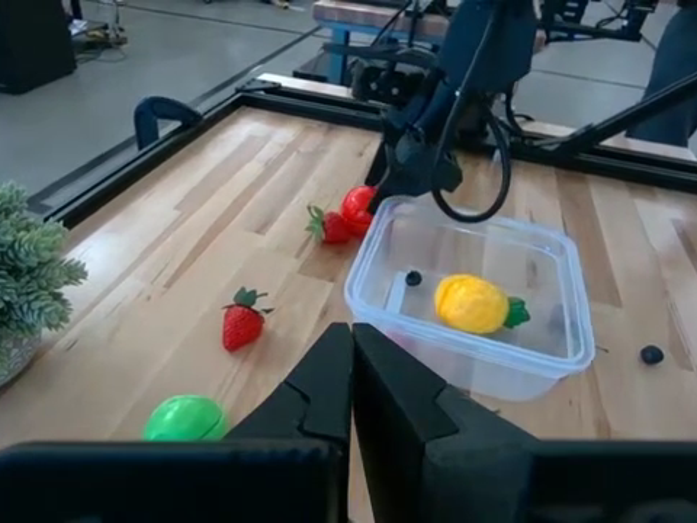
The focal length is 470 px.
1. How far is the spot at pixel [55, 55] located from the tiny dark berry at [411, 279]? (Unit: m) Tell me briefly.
Approximately 3.752 meters.
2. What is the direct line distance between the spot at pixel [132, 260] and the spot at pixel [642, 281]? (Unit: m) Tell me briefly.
The distance is about 0.510 meters.
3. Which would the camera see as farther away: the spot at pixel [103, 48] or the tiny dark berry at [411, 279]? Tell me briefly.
I'd go with the spot at pixel [103, 48].
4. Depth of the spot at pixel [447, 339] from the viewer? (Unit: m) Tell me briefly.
That's 0.318 meters.
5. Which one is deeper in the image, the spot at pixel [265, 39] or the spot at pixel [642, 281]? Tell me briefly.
It's the spot at pixel [265, 39].
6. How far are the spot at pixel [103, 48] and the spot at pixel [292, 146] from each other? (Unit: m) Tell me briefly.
That's roughly 4.072 meters.
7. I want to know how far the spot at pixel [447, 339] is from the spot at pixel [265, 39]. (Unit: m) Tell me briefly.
Close to 4.760 meters.
